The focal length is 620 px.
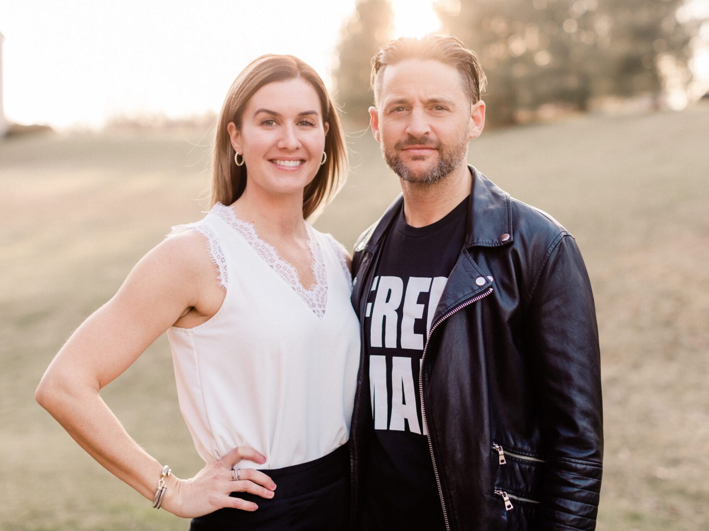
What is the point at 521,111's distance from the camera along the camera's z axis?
35.4m

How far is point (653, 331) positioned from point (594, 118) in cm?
2412

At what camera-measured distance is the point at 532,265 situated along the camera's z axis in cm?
232

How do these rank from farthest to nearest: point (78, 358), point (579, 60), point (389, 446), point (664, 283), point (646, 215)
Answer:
1. point (579, 60)
2. point (646, 215)
3. point (664, 283)
4. point (389, 446)
5. point (78, 358)

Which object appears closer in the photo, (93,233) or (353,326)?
(353,326)

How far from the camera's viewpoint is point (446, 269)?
2.58 meters

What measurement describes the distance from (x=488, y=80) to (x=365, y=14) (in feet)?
44.6

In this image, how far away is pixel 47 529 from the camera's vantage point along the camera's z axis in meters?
4.63

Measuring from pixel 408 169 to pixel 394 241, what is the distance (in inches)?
14.0

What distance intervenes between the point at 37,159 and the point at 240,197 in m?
41.6

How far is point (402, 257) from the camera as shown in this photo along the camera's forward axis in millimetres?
2767

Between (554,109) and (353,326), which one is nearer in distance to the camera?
(353,326)

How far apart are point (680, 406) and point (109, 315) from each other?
22.4 feet

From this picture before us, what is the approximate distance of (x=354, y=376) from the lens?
8.92ft

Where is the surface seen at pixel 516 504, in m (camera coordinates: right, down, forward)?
(0.61, 0.90, 2.32)

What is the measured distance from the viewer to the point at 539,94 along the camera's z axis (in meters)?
30.8

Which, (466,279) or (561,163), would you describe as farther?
(561,163)

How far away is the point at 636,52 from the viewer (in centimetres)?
3070

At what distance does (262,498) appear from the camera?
94.1 inches

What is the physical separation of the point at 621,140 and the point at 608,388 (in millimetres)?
16729

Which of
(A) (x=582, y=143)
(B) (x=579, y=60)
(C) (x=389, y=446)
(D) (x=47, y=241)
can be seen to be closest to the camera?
(C) (x=389, y=446)

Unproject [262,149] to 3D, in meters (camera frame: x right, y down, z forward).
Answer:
(-0.40, -0.50, 2.67)

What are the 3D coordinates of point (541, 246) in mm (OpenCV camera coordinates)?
(702, -72, 2324)
